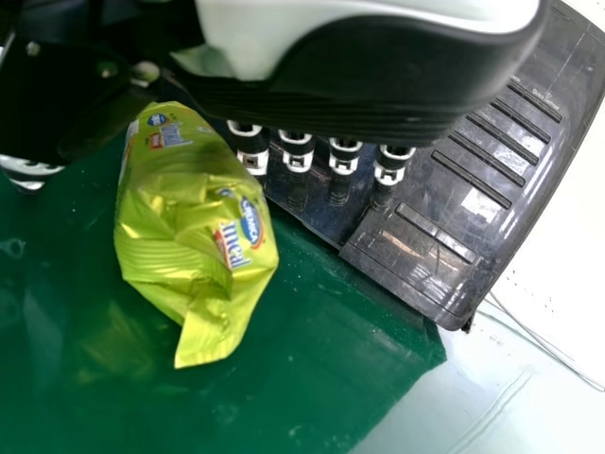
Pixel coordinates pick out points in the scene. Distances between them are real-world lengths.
Operator: Measure the straight-line distance from point (387, 214) to point (144, 255).
Robot: 16.7 centimeters
Operator: Is the camera more than 10 centimeters away from point (410, 283)? Reply YES or NO.
Robot: YES
Operator: From this vantage point, how far off is point (387, 214)?
Robot: 22.7 centimeters
